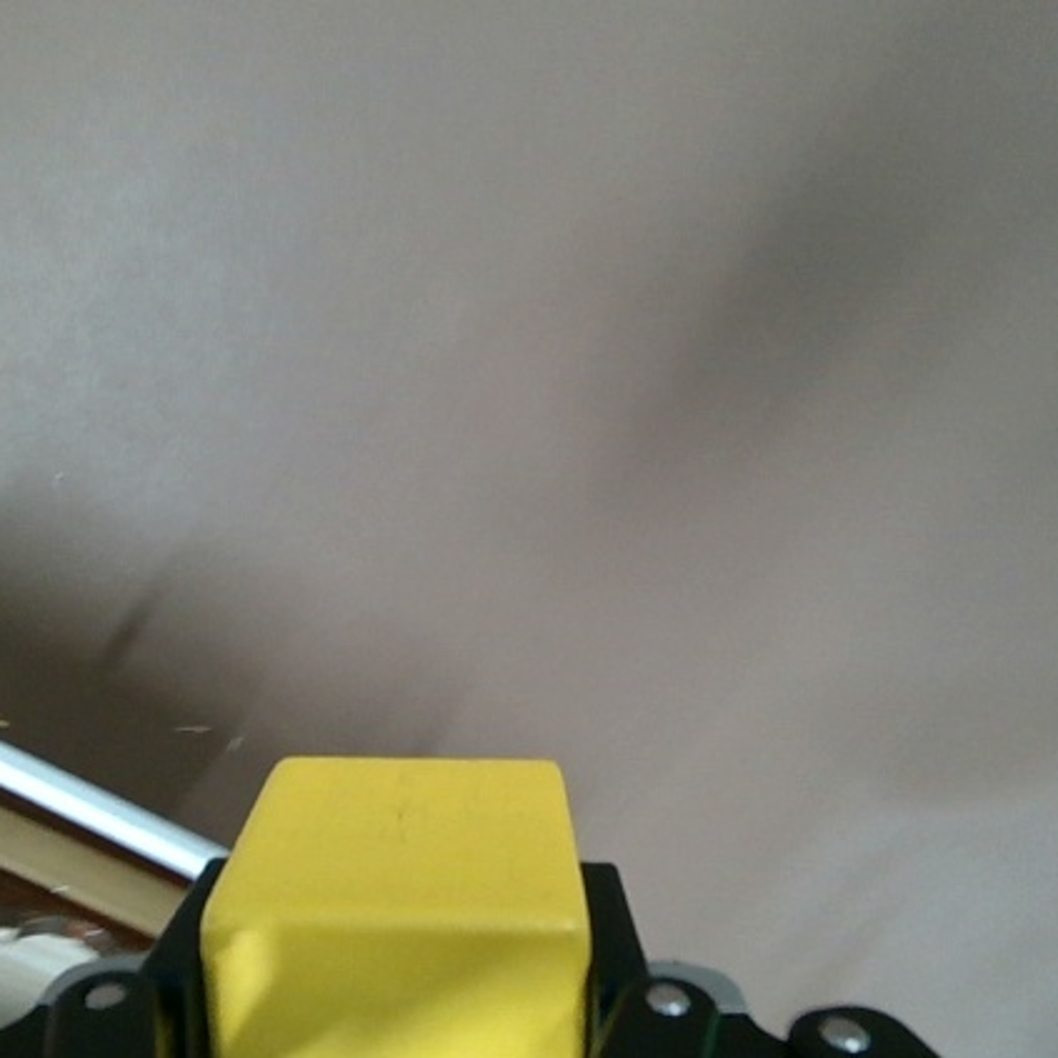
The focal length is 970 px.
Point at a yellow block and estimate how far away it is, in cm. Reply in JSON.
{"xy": [401, 936], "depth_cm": 12.8}
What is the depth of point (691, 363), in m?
0.485
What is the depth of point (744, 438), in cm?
50.0
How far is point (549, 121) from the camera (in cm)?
44.2
